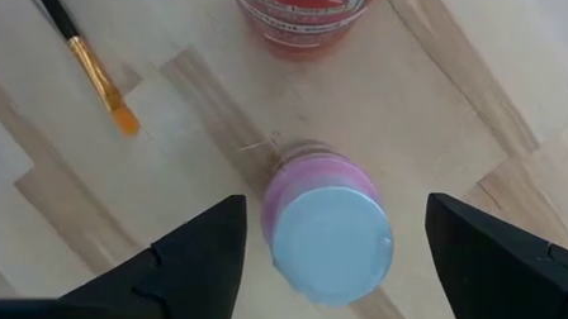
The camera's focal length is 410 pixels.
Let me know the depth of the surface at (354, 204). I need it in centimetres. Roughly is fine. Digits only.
9
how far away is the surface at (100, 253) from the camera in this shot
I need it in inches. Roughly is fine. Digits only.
8
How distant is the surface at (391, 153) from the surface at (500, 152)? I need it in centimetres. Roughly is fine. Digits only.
5
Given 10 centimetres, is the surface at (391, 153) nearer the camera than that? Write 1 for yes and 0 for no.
0
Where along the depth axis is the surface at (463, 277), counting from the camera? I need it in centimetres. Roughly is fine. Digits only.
9
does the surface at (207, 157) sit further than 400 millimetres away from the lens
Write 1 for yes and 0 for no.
0
